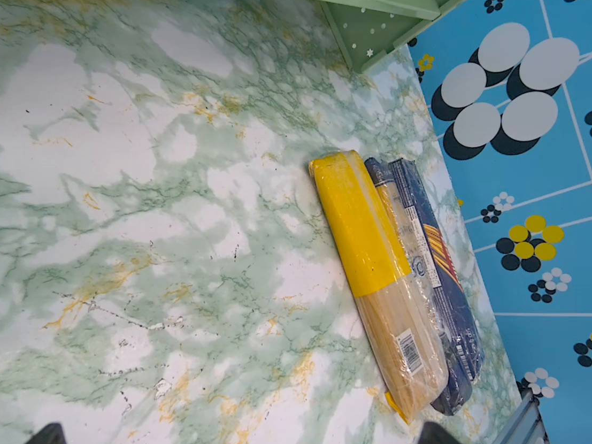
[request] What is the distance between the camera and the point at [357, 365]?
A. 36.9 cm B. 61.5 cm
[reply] A
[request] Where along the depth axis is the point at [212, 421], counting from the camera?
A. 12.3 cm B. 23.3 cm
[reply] B
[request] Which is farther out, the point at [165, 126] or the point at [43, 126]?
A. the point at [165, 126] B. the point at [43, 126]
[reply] A
